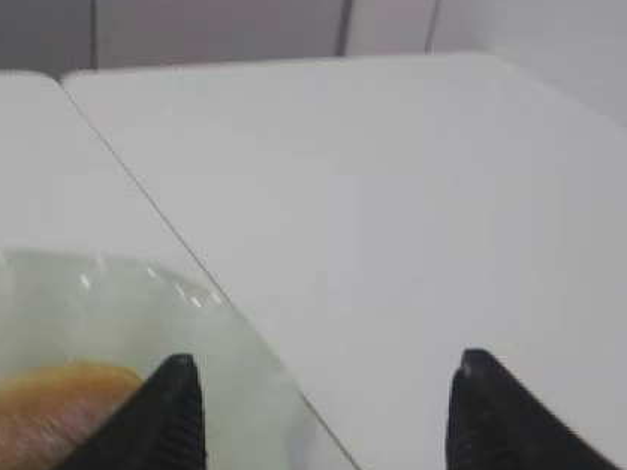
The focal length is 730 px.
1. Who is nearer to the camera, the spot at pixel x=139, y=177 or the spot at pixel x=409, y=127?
The spot at pixel x=139, y=177.
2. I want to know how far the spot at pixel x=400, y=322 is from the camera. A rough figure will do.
Around 0.49m.
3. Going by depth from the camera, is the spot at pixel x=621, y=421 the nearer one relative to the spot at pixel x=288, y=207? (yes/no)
Yes.
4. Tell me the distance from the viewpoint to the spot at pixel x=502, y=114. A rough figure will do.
Around 0.84m.
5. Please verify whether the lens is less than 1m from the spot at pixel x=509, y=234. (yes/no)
Yes.
